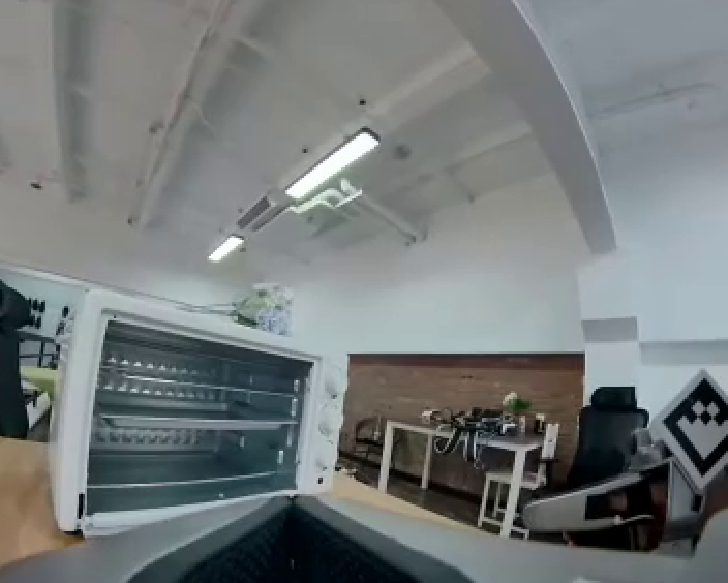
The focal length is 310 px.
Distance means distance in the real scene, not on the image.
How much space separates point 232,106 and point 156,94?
84.0 centimetres

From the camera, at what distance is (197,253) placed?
5454 mm

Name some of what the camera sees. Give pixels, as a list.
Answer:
- oven (189, 414)

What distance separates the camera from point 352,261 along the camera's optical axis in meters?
4.76

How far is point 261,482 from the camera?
405mm

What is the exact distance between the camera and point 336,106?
2845 millimetres

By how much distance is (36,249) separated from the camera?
3496mm

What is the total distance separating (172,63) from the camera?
7.511 ft

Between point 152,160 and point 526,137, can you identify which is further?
point 152,160

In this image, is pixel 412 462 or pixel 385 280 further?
pixel 385 280

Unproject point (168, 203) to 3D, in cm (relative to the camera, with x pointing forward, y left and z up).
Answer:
(446.8, 311.0, 156.6)

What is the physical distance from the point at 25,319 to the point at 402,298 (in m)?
3.60

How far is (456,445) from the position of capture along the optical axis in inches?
83.11

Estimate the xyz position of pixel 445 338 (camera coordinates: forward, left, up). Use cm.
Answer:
(336.7, -88.4, -48.1)

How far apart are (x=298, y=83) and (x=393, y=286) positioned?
2.51 meters

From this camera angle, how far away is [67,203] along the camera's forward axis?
3954mm

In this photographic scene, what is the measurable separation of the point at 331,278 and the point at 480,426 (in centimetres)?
340.5

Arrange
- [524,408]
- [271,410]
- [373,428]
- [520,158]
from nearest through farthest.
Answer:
[271,410] → [524,408] → [520,158] → [373,428]
